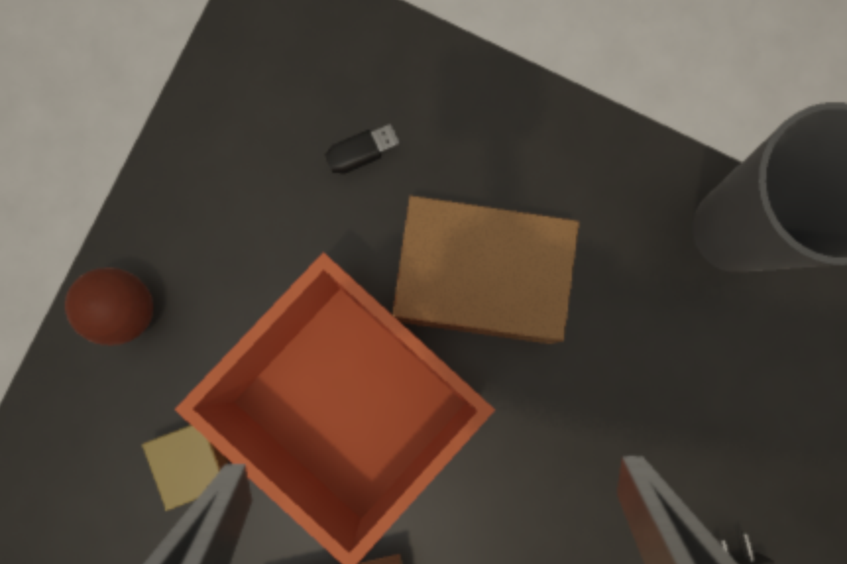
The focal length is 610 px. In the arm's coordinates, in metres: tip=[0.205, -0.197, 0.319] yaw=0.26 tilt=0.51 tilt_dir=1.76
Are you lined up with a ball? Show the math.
Ball: at (109, 305)
Where the gripper would land: (417, 406)
Gap right in the image ≈ -0.148 m
Gap up in the image ≈ 0.054 m
Image right, in the arm's axes = (cos(yaw), sin(yaw)) = (cos(0.26), sin(0.26)) = (0.966, 0.257)
Image up, in the arm's axes = (-sin(yaw), cos(yaw)) = (-0.257, 0.966)
Move = gap right × image right + gap up × image up = -0.148 × (0.966, 0.257) + 0.054 × (-0.257, 0.966) = (-0.157, 0.014) m
New position = tip + move = (0.205, -0.197) + (-0.157, 0.014) = (0.048, -0.183) m
Distance to move = √((-0.157)² + 0.014²) = 0.158 m
Lined up (within 0.02 m)? 0.158 ≥ 0.02, so no
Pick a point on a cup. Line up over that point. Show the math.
Cup: at (814, 195)
Where the gripper would land: (417, 406)
Gap right in the image ≈ 0.207 m
Gap up in the image ≈ 0.105 m
Image right, in the arm's axes = (cos(yaw), sin(yaw)) = (cos(0.26), sin(0.26)) = (0.966, 0.257)
Image up, in the arm's axes = (-sin(yaw), cos(yaw)) = (-0.257, 0.966)
Move = gap right × image right + gap up × image up = 0.207 × (0.966, 0.257) + 0.105 × (-0.257, 0.966) = (0.173, 0.155) m
New position = tip + move = (0.205, -0.197) + (0.173, 0.155) = (0.378, -0.042) m
Distance to move = √(0.173² + 0.155²) = 0.232 m
Lined up before moving (within 0.02 m)? 0.232 ≥ 0.02, so no
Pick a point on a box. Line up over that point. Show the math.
Box: at (486, 270)
Where the gripper would land: (417, 406)
Gap right in the image ≈ 0.036 m
Gap up in the image ≈ 0.070 m
Image right, in the arm's axes = (cos(yaw), sin(yaw)) = (cos(0.26), sin(0.26)) = (0.966, 0.257)
Image up, in the arm's axes = (-sin(yaw), cos(yaw)) = (-0.257, 0.966)
Move = gap right × image right + gap up × image up = 0.036 × (0.966, 0.257) + 0.070 × (-0.257, 0.966) = (0.017, 0.077) m
New position = tip + move = (0.205, -0.197) + (0.017, 0.077) = (0.222, -0.120) m
Distance to move = √(0.017² + 0.077²) = 0.079 m
Lined up before moving (within 0.02 m)? 0.079 ≥ 0.02, so no
